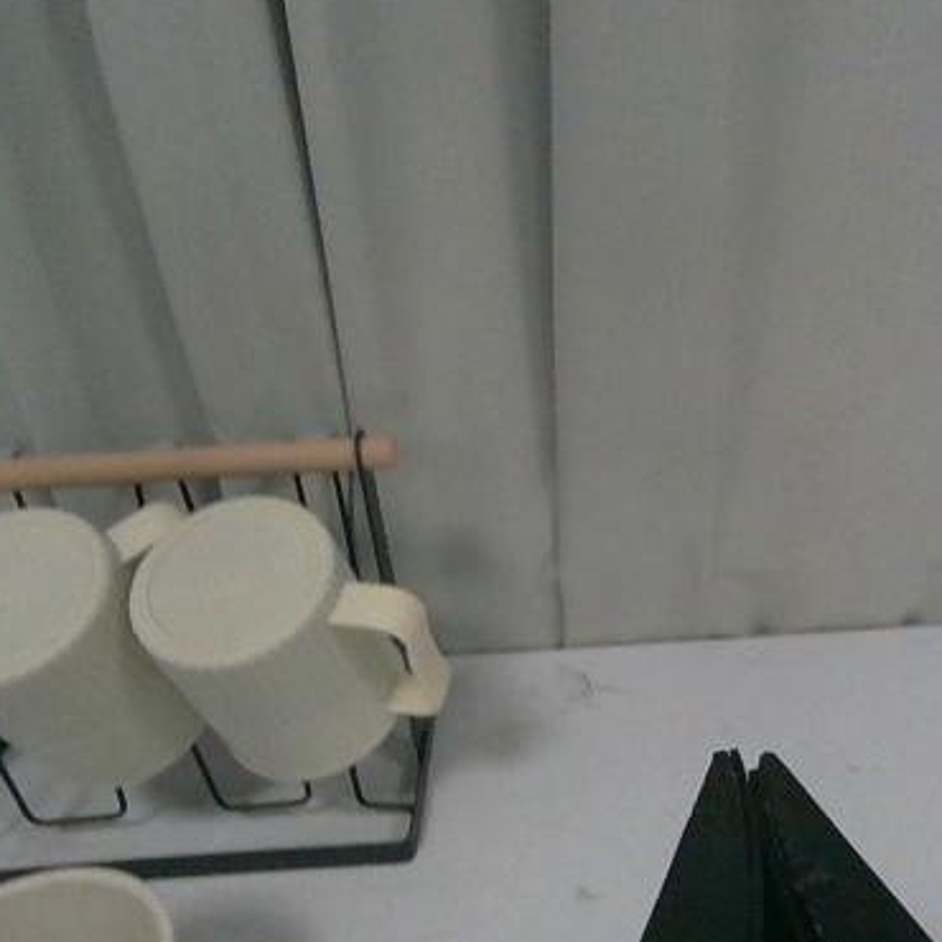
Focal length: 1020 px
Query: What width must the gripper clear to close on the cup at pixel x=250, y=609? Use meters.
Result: 0.071 m or so.
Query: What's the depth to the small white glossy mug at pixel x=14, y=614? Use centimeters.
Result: Roughly 35.0 cm.
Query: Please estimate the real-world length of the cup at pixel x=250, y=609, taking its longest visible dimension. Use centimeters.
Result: It's about 11.6 cm long.
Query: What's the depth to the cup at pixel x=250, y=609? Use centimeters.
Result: It's 35.4 cm away.
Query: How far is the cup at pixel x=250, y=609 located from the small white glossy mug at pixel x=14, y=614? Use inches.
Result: It comes to 3.2 in.
